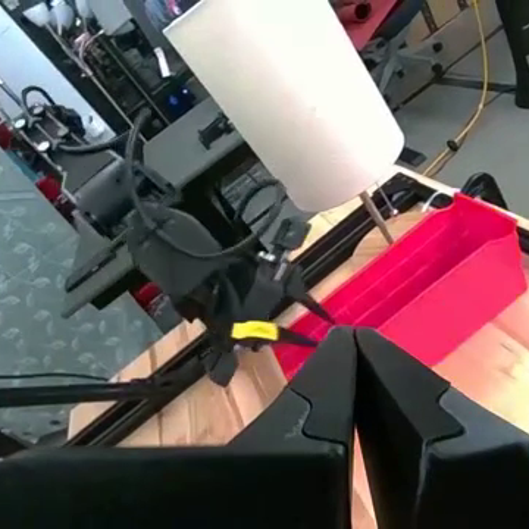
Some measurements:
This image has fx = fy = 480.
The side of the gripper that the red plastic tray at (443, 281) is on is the right.
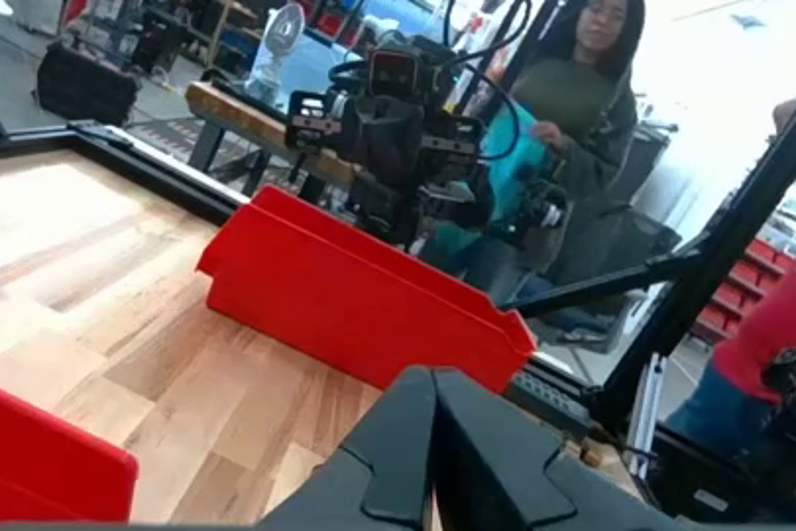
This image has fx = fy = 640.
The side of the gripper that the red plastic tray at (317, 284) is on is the left.
